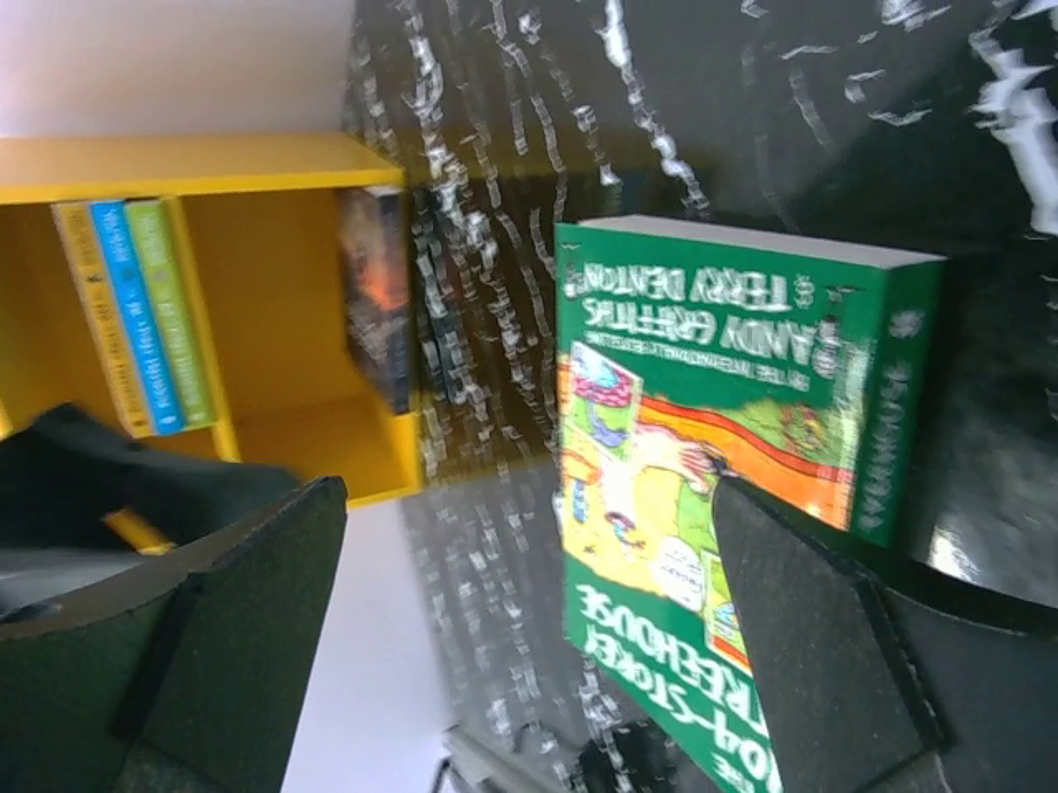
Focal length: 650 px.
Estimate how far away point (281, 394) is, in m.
0.826
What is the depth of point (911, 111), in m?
0.153
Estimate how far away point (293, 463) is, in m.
0.735
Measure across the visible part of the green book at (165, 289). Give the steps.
Actual size ≈ 19.5 cm
Opposite edges: (142, 200), (201, 427)
Apparent size = √((201 - 142)² + (427 - 200)²) = 235 px
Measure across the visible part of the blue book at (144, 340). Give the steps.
Actual size ≈ 19.5 cm
Opposite edges: (105, 202), (171, 433)
Apparent size = √((171 - 105)² + (433 - 202)²) = 240 px
